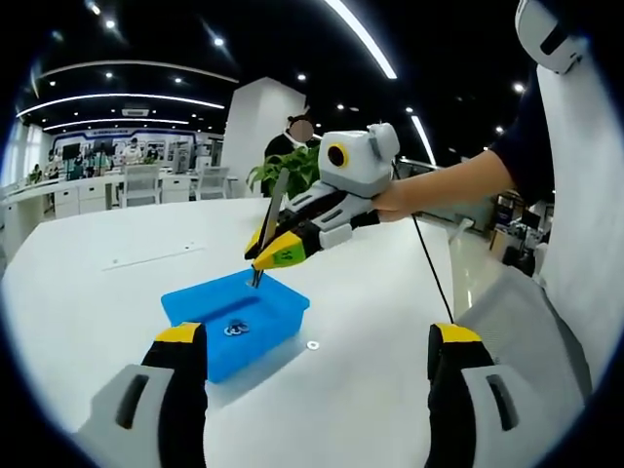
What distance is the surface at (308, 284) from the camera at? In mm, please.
About 402mm.
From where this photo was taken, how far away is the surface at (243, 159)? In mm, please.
About 3041mm.
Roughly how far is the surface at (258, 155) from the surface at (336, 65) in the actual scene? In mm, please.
About 1965mm.
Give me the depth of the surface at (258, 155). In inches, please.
About 119.4in.
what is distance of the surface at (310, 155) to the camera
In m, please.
About 0.723m.
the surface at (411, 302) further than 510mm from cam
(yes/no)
No.
